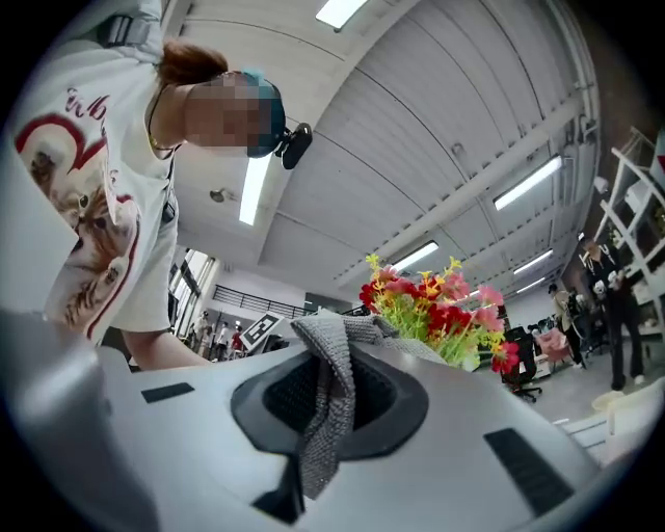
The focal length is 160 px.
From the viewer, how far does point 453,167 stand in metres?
1.53

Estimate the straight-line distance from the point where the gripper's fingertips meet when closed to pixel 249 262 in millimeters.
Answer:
3968

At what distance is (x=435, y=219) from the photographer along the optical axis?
207.7cm

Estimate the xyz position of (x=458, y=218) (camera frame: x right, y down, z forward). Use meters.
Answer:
(2.101, -0.784, 2.202)

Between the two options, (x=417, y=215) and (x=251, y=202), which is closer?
(x=251, y=202)

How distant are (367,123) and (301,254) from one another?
2542 mm

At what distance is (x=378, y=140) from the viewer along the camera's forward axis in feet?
4.65

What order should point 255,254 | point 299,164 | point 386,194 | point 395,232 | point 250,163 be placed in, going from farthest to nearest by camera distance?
1. point 255,254
2. point 395,232
3. point 386,194
4. point 299,164
5. point 250,163

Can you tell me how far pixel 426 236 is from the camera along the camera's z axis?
103.39 inches

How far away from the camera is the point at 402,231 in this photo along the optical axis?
2.56 meters

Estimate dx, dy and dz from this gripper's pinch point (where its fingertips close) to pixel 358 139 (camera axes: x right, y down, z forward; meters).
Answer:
(0.269, -1.410, 1.321)

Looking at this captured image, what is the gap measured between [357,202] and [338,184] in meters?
0.39

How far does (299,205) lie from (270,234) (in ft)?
2.98

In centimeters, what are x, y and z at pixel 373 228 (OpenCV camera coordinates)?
(65.0, -61.8, 255.4)

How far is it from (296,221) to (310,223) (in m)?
0.23

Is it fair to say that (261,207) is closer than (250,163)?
No

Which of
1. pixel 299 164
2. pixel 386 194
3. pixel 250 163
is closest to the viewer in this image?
pixel 250 163

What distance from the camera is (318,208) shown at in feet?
7.42

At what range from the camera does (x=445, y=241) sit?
2.70m

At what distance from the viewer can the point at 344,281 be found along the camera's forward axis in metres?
3.83

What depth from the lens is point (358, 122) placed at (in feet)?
4.17

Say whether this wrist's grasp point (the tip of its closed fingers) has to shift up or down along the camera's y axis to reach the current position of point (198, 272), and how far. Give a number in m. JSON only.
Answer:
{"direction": "down", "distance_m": 0.285}

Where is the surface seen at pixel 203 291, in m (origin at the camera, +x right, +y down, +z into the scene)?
(-6.325, 1.278, 6.204)

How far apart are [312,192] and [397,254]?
203.0 centimetres

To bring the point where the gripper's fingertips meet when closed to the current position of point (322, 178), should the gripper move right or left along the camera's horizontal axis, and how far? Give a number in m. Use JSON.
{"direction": "left", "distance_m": 0.147}

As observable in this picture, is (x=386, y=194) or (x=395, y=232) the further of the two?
(x=395, y=232)

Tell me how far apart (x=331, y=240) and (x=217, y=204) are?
2.10 meters
